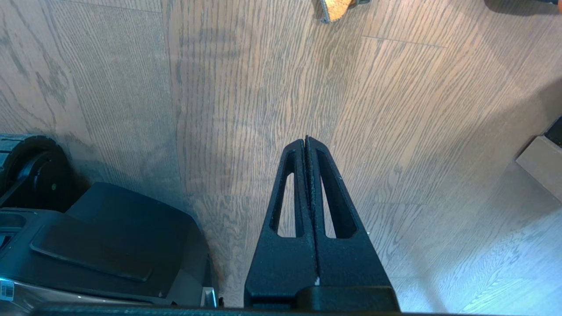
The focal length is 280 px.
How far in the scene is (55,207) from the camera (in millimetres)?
406

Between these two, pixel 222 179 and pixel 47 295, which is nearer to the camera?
pixel 47 295

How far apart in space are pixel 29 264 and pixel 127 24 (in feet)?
0.907

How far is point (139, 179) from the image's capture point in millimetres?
491

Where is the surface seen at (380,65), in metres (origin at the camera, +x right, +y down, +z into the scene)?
(0.140, -0.129, 0.396)

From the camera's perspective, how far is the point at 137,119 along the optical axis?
419 millimetres

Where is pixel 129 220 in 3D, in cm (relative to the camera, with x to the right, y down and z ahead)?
(-21.5, 8.9, 40.3)

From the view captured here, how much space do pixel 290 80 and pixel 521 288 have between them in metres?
1.017

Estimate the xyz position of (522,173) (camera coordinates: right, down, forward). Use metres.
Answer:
(0.475, 0.031, 0.547)

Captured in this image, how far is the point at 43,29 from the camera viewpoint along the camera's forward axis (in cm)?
33.9

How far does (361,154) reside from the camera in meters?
0.493

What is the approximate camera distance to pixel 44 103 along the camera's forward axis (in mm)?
396

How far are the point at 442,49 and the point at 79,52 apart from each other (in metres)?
0.480

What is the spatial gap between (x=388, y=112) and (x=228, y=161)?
0.272 meters

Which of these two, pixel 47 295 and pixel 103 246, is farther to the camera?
pixel 103 246

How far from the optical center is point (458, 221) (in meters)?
0.633

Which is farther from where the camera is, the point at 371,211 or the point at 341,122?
the point at 371,211

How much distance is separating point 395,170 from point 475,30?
0.249 metres

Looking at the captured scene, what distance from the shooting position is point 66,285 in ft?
0.892

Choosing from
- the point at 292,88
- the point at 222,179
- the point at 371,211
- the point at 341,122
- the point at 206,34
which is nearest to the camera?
the point at 206,34

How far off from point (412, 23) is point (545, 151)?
0.335 m

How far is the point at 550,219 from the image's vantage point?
654 millimetres

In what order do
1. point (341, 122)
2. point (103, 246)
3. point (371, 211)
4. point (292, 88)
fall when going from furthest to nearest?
point (371, 211) → point (341, 122) → point (292, 88) → point (103, 246)
